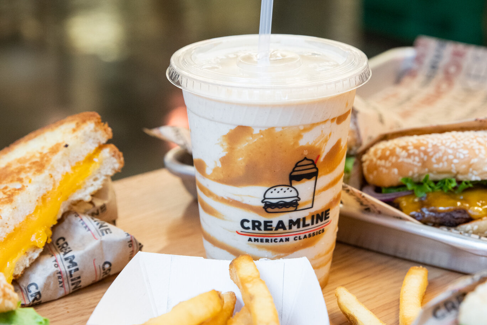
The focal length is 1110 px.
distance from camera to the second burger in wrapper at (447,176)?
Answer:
Approx. 652 mm.
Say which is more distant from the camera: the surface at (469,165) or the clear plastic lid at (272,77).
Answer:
The surface at (469,165).
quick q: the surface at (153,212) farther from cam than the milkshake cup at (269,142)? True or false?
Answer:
True.
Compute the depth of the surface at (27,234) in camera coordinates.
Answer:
Approx. 570 mm.
